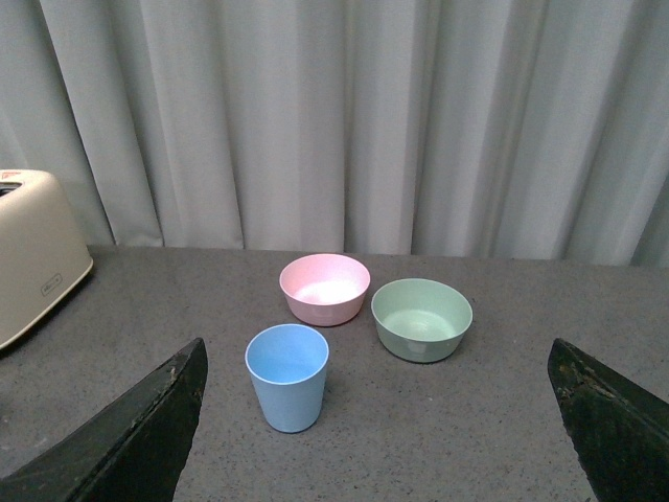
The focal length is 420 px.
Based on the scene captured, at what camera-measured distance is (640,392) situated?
0.079 m

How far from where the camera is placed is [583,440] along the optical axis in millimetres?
87

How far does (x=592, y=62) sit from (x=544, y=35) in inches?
2.86

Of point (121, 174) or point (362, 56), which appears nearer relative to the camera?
point (362, 56)

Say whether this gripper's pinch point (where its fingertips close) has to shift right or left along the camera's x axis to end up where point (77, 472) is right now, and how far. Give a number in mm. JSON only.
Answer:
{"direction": "left", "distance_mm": 46}

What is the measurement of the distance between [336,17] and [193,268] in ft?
1.354

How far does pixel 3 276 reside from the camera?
1.563 ft

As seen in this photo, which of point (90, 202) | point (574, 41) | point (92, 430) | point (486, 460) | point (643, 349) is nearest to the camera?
point (92, 430)

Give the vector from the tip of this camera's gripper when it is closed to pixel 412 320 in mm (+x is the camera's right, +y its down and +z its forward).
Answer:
(92, 61, 438)

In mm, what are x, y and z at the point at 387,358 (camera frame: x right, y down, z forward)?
(61, 119, 485)

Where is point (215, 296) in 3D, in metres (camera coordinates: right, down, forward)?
(-0.169, 0.057, 0.590)

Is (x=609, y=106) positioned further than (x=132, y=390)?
Yes

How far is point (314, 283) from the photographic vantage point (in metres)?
0.600

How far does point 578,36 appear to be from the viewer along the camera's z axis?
53.7 centimetres

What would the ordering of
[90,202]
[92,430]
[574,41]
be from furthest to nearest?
[90,202] → [574,41] → [92,430]

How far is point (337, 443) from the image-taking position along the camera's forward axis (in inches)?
15.32

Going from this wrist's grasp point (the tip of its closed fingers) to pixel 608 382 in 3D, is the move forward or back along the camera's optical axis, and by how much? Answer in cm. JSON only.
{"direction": "back", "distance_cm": 1.9}

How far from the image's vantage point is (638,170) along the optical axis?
608mm

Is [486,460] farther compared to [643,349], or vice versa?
[643,349]

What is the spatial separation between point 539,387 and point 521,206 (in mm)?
334

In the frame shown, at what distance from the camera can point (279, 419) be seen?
0.385m

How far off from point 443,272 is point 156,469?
60.5cm

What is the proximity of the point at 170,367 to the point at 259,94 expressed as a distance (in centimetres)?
55.5

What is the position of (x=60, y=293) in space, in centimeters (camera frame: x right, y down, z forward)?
(-37.2, 5.1, 55.9)

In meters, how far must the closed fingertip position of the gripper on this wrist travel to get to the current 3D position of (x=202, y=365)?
0.039

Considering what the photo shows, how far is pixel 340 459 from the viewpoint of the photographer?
37.6cm

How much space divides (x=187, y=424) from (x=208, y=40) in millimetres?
562
